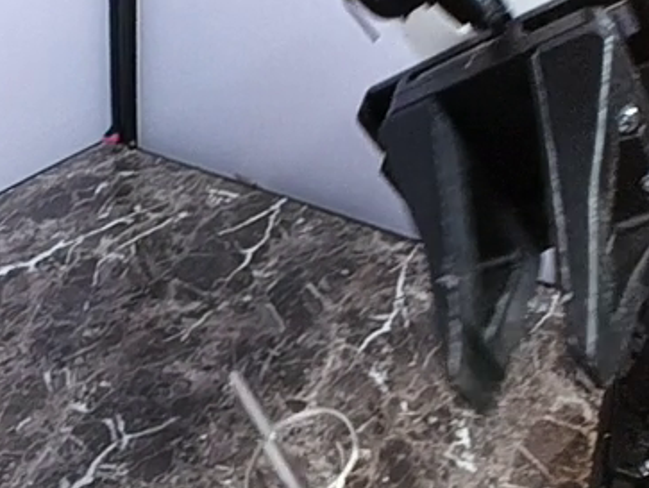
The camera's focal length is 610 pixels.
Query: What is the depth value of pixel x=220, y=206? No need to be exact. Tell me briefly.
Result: 0.72 m from the camera.
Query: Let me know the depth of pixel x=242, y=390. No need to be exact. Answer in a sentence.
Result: It's roughly 0.48 m from the lens.
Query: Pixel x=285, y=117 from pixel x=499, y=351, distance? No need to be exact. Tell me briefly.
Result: 0.69 m
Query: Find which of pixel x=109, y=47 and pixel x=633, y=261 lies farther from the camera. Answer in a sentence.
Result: Pixel x=109, y=47 is farther.
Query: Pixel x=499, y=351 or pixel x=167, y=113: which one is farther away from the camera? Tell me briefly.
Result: Probably pixel x=167, y=113.
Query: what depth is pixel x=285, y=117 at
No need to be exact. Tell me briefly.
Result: Approximately 0.79 m.
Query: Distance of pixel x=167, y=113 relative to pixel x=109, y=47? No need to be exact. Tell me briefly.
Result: 0.13 m or so.
